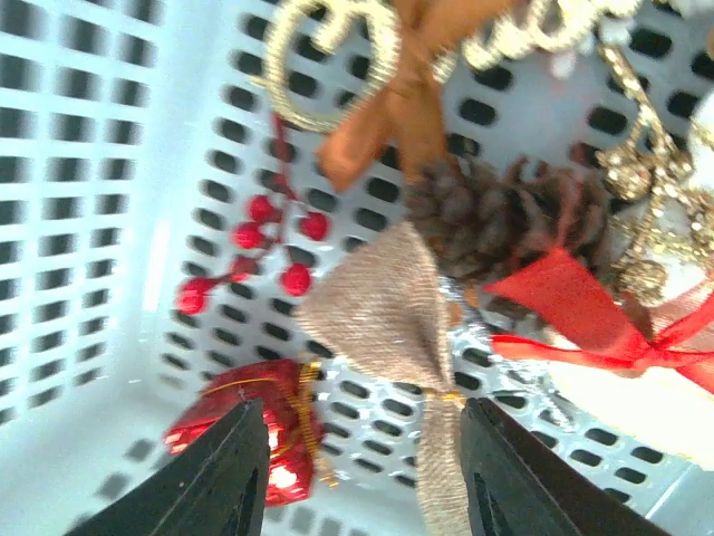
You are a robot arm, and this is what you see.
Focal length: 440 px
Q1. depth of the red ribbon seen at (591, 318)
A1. It's 9 cm away.

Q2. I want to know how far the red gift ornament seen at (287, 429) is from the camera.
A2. Looks like 14 cm.

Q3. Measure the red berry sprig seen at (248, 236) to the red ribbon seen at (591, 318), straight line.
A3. 9 cm

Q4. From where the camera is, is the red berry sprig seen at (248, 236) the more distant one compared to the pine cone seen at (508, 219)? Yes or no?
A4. Yes

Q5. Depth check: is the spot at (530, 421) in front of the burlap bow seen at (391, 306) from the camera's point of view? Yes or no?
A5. No

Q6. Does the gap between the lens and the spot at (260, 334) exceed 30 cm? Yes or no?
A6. No

